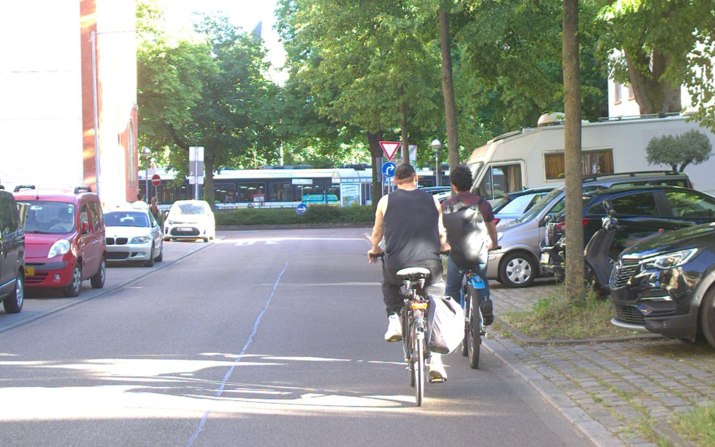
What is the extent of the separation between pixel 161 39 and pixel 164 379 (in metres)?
59.3

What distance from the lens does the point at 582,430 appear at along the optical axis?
9.60 m

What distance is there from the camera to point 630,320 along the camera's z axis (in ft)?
43.3

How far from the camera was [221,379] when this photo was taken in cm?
1215

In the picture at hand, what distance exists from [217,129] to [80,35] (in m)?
22.1

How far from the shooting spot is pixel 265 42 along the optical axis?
77677 mm

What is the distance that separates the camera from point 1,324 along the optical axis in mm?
18950

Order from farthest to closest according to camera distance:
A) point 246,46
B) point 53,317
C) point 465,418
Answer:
point 246,46 > point 53,317 > point 465,418

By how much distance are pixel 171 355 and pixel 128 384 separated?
2.09 metres

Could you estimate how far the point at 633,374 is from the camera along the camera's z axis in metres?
11.9

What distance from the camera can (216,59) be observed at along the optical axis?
216 feet

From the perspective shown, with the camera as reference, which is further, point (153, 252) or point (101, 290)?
point (153, 252)

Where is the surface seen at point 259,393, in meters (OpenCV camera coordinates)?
(-0.75, 1.29, 11.34)

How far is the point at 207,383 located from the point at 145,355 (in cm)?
256

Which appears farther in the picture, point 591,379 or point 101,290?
point 101,290

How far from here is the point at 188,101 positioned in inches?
2596

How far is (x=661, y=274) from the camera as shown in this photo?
12840 mm

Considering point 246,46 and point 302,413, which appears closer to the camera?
point 302,413

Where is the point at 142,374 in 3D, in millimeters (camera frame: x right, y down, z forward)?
(-1833, 1279, 12689)

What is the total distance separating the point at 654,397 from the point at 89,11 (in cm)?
4456

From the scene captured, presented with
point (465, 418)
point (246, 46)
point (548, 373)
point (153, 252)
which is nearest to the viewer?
point (465, 418)

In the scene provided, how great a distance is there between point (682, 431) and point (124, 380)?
5.07 metres

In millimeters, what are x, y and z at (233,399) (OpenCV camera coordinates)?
(-919, 1301, 11030)
